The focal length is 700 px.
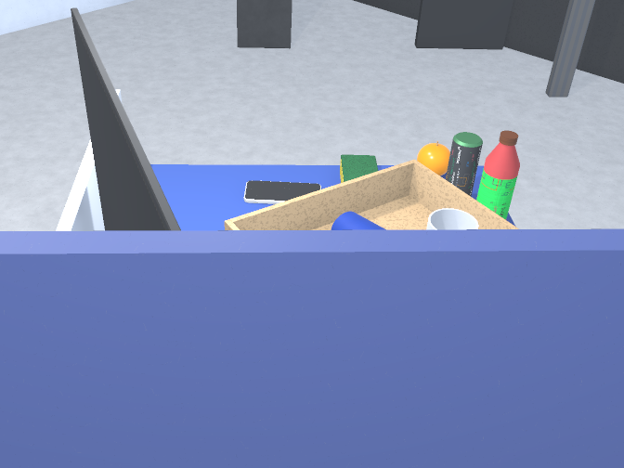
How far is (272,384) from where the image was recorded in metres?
0.430

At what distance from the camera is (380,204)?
1298 mm

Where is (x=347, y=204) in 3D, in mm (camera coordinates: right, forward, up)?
(64, 1246, 52)

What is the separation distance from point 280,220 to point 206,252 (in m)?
0.803

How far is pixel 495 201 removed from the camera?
1.224m

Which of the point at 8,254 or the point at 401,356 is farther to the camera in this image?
the point at 401,356

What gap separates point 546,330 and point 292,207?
0.777m

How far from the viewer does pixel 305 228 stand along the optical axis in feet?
3.985

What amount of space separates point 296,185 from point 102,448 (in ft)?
3.003

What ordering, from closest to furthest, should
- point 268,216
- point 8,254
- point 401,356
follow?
point 8,254 < point 401,356 < point 268,216

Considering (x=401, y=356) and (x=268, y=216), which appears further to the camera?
(x=268, y=216)

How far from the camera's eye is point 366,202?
4.174 feet

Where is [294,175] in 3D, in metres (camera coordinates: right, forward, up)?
(-0.034, 1.379, 0.117)

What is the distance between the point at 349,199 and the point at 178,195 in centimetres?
32.1

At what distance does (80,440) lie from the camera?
17.64 inches

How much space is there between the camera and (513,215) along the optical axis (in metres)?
2.821

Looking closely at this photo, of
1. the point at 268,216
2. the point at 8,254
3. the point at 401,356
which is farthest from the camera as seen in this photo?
the point at 268,216

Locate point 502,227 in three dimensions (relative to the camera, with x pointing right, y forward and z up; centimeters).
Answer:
(31.4, 114.9, 1.2)

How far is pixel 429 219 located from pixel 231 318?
75.3 cm

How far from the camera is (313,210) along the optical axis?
1.202 meters

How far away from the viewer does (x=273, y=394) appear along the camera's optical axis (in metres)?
0.435

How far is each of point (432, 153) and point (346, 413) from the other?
0.971m
